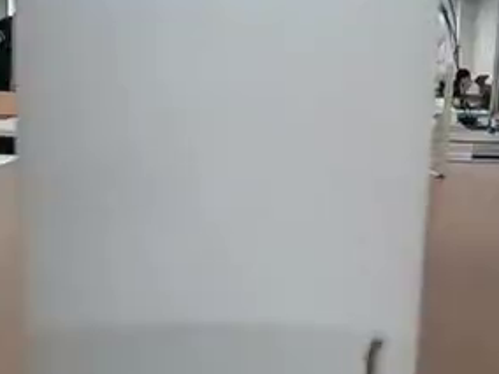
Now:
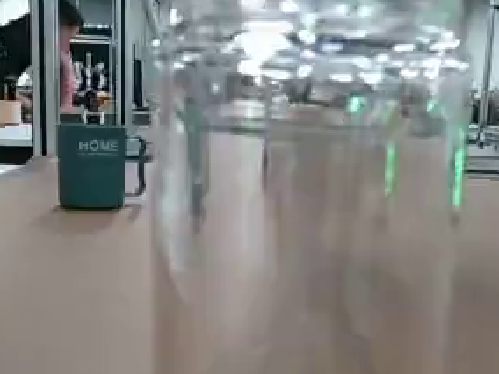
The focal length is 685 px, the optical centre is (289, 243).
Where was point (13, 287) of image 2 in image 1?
[9, 276]
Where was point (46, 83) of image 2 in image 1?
hidden
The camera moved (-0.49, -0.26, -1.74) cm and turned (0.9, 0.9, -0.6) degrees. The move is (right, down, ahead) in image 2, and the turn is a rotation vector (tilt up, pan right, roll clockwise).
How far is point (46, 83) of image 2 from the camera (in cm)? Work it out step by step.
Match in image 1: hidden, so can't triangulate
Depth ~ 131.5 cm
